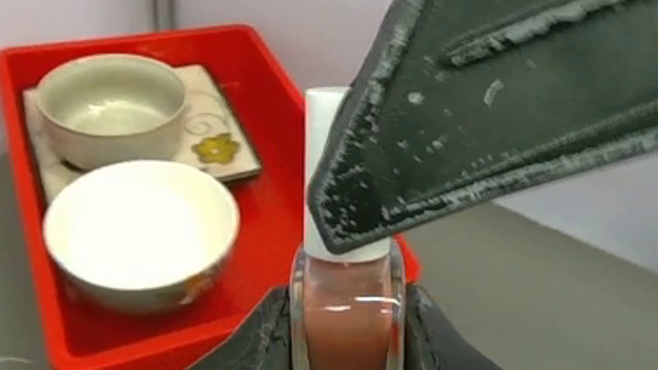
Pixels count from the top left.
Operator: A person stands in front of the camera, facing it. Which of their hands, right or left, is nearer to the red tray at pixel <118, 356>?
Robot: right
Operator: In normalised coordinates running from -1 at the right edge to +1 at the left edge, is the red tray at pixel <118, 356>'s horizontal coordinate negative or positive?
Robot: positive
